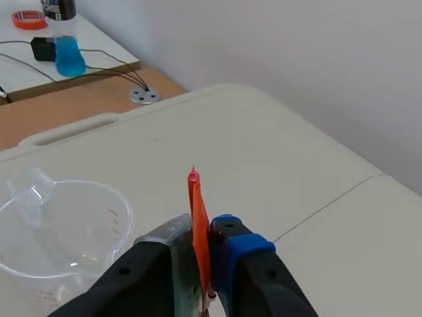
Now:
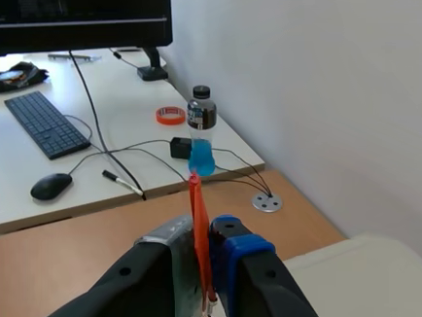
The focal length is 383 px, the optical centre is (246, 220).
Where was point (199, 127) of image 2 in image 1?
[58, 18]
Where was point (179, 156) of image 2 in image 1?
[44, 58]
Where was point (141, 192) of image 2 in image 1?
[4, 94]
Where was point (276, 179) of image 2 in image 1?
[152, 75]
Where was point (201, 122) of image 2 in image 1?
[58, 10]
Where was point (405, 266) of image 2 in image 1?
[257, 104]
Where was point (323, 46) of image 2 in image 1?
out of view
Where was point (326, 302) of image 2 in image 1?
[183, 133]
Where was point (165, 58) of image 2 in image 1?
out of view
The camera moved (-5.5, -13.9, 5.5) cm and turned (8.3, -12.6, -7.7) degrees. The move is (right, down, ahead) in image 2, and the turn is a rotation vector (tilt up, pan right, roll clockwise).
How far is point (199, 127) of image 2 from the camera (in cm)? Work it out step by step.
Same point in image 1: (58, 18)
Lens distortion: too large to triangulate
Depth by eye: about 89.8 cm
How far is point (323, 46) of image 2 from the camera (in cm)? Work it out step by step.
Same point in image 1: out of view, so can't triangulate
Depth by eye: about 76.3 cm
